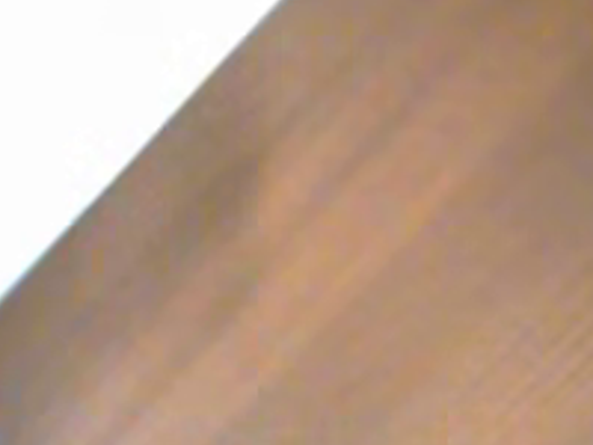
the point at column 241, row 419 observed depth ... 46.8 centimeters
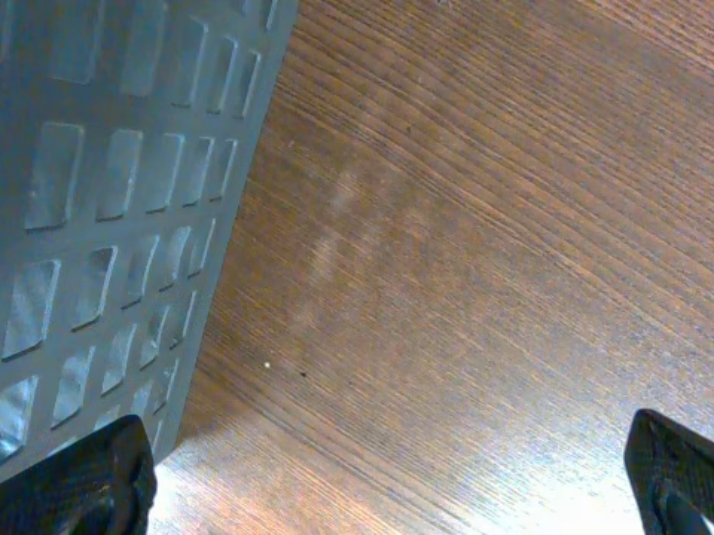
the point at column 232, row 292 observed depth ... 27.1 centimeters
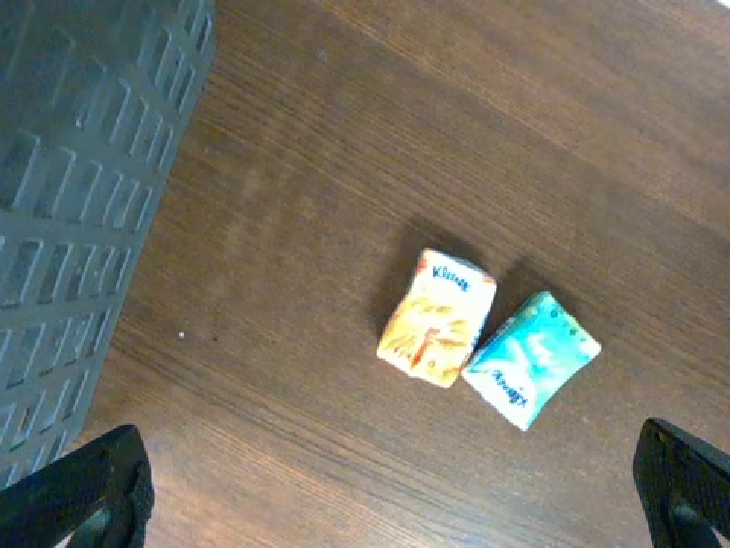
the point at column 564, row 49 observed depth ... 33.4 centimeters
